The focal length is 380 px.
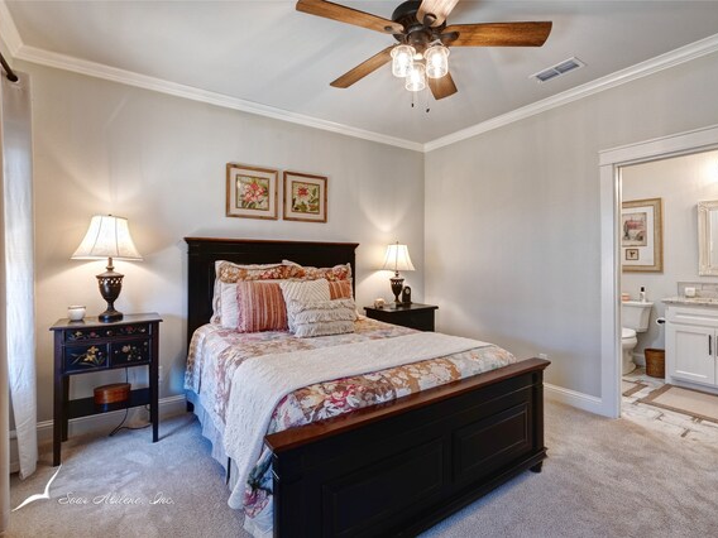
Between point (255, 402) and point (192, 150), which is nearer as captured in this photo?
point (255, 402)

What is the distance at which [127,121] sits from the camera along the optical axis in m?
3.04

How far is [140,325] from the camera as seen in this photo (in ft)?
8.72

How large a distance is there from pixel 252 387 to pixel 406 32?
195 centimetres

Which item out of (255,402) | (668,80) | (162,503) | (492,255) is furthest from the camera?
(492,255)

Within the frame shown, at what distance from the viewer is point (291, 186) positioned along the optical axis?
3.79 m

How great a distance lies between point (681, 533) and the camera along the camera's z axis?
1.73m

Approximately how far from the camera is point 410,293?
172 inches

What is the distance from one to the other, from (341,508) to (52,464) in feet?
6.80

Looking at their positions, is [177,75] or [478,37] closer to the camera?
[478,37]

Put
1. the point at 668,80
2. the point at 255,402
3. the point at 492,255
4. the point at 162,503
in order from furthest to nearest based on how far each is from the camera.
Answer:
the point at 492,255 > the point at 668,80 > the point at 162,503 > the point at 255,402

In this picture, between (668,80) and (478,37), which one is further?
(668,80)

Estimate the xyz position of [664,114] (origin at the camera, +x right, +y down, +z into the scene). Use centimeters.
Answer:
(225, -114, 269)

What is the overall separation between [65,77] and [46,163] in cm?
66

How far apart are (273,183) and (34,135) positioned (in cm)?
176

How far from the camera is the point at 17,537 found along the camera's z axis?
178cm

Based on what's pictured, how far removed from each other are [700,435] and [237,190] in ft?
13.9

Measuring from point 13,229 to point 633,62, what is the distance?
4289 millimetres

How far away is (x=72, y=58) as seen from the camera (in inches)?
110

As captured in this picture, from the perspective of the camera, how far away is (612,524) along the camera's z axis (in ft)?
5.89

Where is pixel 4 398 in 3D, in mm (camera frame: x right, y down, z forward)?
(-1541, 564, 1684)

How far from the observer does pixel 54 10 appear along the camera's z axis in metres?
2.30

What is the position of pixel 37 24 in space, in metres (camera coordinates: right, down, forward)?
(-2.02, -1.54, 2.43)
